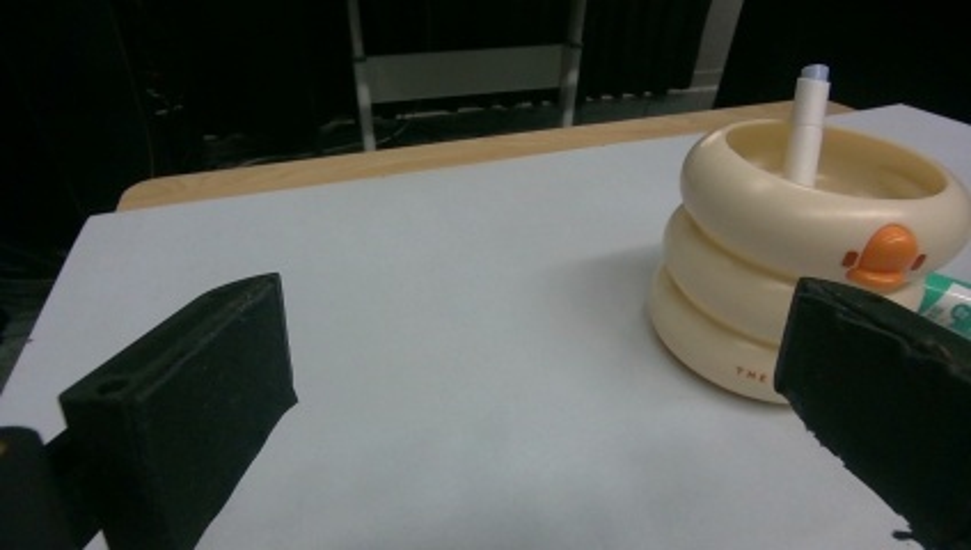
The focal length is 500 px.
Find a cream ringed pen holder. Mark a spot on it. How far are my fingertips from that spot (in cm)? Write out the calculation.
Where the fingertips would meet: pixel (528, 309), depth ≈ 11.4 cm
Cream ringed pen holder: pixel (802, 260), depth ≈ 17.3 cm
Forward = object depth − fingertip depth = 17.3 − 11.4 = 5.9 cm
Right of the fingertips ≈ 10.1 cm
Down from the fingertips ≈ -1.3 cm
Distance = √(forward² + right² + down²) = √(5.9² + 10.1² + (-1.3)²) = 11.8 cm
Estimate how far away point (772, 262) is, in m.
0.180
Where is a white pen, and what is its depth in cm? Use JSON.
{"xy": [804, 124], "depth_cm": 21.3}
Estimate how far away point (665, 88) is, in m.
2.572
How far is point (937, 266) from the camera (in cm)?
17.0
